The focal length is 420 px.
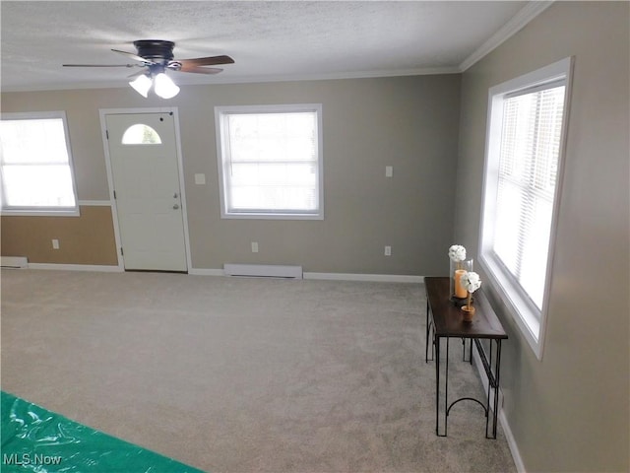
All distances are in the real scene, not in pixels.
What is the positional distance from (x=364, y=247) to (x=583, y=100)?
11.2ft

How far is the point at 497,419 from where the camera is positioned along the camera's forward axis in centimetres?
251

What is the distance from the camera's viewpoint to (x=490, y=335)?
228 cm

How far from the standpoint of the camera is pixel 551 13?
1887 mm

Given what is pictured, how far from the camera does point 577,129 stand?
1.62 m

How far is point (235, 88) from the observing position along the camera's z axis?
15.3ft

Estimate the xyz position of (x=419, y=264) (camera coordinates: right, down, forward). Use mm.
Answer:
(1206, 323, 4824)

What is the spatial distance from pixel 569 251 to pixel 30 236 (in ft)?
20.2

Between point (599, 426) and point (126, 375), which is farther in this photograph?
point (126, 375)

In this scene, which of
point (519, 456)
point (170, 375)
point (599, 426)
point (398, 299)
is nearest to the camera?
point (599, 426)

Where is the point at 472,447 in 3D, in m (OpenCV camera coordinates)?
(0.89, 1.19, 2.36)

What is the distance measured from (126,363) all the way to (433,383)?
2.34 metres

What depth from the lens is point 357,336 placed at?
364cm

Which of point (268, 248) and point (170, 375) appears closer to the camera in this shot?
point (170, 375)

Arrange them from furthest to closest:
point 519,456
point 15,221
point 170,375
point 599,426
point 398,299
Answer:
point 15,221 → point 398,299 → point 170,375 → point 519,456 → point 599,426

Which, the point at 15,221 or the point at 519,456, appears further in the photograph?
the point at 15,221

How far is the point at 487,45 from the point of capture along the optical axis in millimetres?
2969

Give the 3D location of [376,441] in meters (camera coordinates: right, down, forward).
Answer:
(0.36, 1.18, 2.42)

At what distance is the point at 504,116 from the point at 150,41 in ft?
7.90

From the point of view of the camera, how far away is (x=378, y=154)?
460 centimetres

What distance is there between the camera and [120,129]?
5.00 m

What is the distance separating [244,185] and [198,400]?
9.16 feet

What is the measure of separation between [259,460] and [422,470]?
34.7 inches
